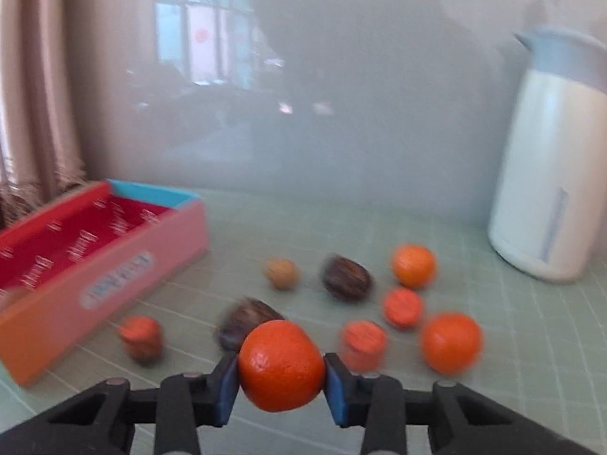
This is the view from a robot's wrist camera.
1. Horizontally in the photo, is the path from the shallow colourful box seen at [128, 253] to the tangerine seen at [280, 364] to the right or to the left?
right
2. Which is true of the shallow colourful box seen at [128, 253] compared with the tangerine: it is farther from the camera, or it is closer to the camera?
farther
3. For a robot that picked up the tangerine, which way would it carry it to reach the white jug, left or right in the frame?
right
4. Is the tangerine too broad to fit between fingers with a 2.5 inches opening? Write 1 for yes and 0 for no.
0
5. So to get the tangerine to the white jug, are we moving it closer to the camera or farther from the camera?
farther
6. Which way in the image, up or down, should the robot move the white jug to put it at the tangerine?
down
